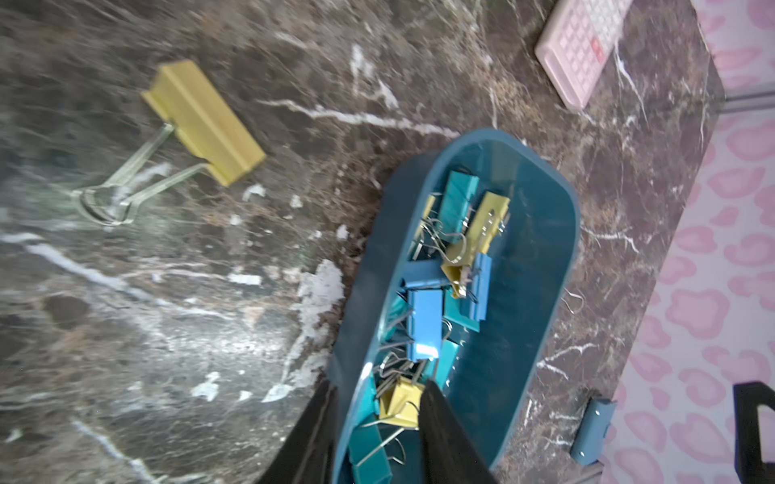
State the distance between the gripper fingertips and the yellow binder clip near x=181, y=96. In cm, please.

14.5 centimeters

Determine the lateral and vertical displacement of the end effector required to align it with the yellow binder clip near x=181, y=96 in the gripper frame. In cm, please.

left: 8.8 centimeters and up: 8.8 centimeters

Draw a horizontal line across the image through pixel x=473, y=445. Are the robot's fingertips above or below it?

above

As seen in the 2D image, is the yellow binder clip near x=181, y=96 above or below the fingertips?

above

